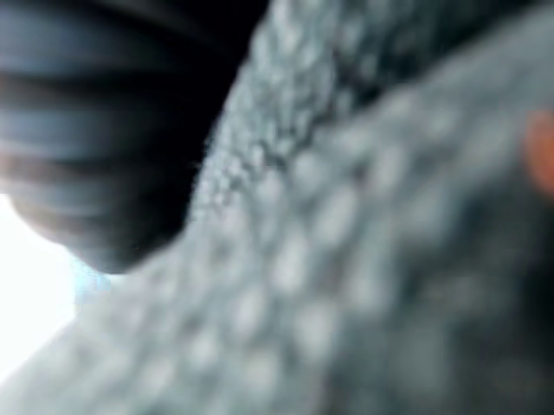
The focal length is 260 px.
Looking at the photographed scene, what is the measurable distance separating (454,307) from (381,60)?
0.04 metres

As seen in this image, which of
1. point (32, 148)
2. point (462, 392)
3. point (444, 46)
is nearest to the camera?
point (462, 392)

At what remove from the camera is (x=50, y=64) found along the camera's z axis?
77mm

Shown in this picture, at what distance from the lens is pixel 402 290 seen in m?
0.03

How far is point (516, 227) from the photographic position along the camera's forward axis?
25 millimetres

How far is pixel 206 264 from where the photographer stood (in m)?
0.04

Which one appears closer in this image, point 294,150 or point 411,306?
point 411,306

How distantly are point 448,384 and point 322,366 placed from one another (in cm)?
1.0

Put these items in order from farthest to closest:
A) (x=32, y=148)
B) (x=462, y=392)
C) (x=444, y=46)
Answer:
(x=32, y=148), (x=444, y=46), (x=462, y=392)

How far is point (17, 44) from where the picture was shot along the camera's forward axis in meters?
0.07

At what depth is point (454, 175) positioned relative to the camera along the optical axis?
0.092 ft

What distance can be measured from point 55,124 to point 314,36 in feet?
0.28

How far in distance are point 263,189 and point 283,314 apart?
27mm

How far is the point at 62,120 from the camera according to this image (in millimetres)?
85

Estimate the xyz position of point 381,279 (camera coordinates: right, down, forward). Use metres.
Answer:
(0.011, 0.006, 0.026)

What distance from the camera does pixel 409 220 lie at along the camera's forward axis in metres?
0.03

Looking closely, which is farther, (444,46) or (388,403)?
(444,46)

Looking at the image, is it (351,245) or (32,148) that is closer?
(351,245)

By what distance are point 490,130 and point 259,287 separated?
3.6 cm

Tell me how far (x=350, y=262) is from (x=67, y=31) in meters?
0.10

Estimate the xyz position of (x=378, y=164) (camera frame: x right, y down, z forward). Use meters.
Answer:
(0.013, -0.006, 0.031)

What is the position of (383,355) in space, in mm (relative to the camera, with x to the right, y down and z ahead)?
(10, 12, 23)

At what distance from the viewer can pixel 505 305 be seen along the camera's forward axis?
2.3cm
